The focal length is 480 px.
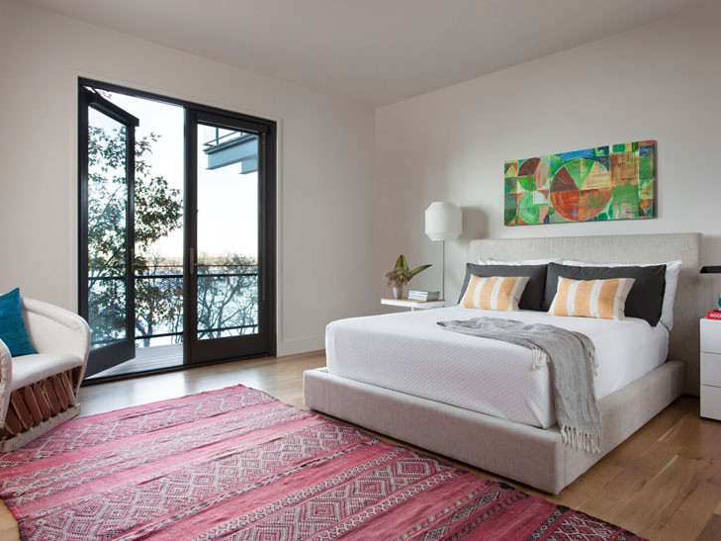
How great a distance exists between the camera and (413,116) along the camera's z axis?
210 inches

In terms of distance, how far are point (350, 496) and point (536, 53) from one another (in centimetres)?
387

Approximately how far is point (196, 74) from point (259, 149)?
2.85 feet

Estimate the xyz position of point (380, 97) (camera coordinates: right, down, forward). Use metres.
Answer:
(0.22, -1.93, 5.33)

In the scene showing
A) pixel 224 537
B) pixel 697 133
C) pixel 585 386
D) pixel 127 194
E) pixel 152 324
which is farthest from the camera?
pixel 152 324

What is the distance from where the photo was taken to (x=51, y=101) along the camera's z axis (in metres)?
3.45

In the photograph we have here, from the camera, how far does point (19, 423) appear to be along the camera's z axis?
2.47m

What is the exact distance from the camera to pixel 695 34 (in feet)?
10.9

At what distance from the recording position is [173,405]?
3.14 metres

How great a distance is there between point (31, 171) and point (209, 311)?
1763mm

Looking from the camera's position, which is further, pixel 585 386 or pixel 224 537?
pixel 585 386

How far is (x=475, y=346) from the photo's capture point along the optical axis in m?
2.21

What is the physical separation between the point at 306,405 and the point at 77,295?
1948mm

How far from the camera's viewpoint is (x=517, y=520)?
172cm

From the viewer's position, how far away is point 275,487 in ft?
6.64

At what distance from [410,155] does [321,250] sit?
1468 mm

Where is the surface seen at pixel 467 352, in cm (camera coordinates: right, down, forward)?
(50, 38, 223)

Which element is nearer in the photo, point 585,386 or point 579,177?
point 585,386

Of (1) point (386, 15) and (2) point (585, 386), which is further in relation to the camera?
(1) point (386, 15)

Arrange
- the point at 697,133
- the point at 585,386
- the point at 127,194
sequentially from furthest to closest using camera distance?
the point at 127,194
the point at 697,133
the point at 585,386

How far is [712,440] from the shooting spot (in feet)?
8.24

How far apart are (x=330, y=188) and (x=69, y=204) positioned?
253 cm

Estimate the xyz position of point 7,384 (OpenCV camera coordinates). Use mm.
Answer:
(-1685, 543, 2298)
